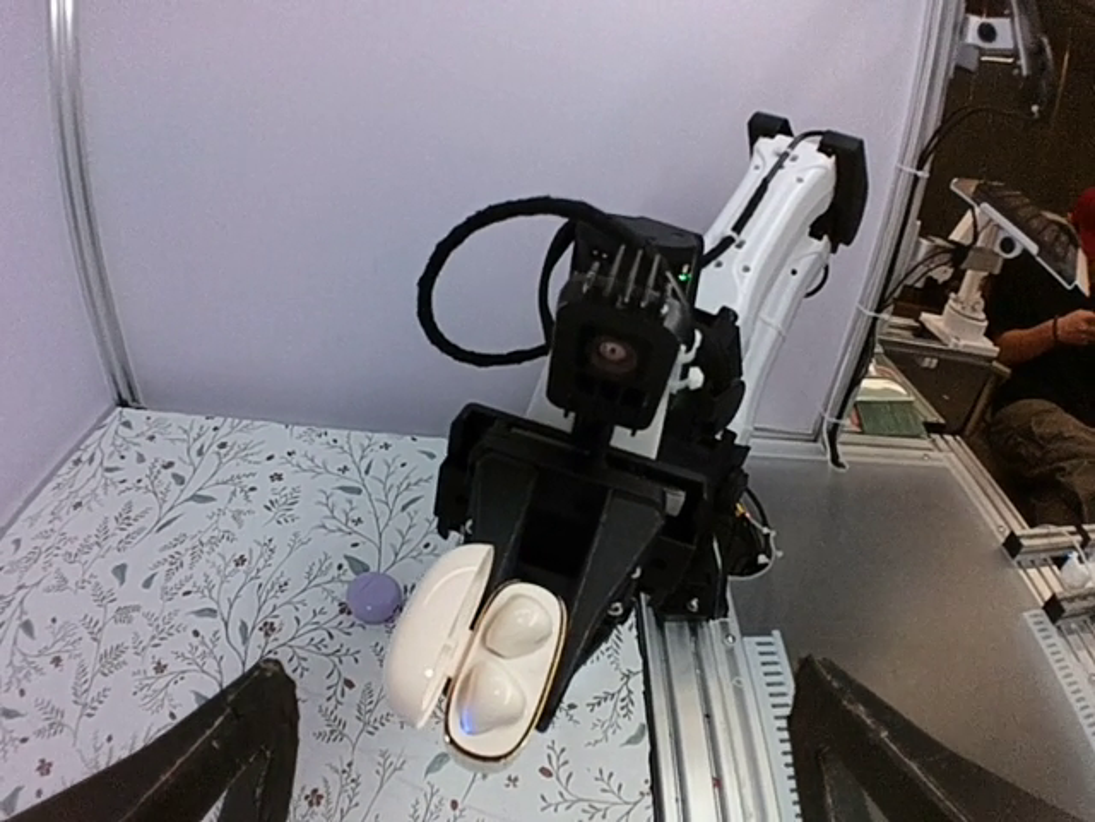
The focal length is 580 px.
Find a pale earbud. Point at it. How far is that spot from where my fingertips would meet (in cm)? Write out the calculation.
Where the fingertips would meet: pixel (544, 698), depth ≈ 9.4 cm
Pale earbud: pixel (519, 629), depth ≈ 13.8 cm
Ahead = object depth - fingertip depth = 13.8 - 9.4 = 4.4 cm
Right of the fingertips ≈ -0.6 cm
Down from the fingertips ≈ 0.5 cm
Straight-line distance = sqrt(ahead^2 + right^2 + down^2) = sqrt(4.4^2 + (-0.6)^2 + 0.5^2) = 4.5 cm
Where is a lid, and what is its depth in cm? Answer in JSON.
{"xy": [432, 637], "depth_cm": 12.7}
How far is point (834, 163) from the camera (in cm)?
38.1
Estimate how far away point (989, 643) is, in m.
0.450
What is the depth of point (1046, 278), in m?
1.161
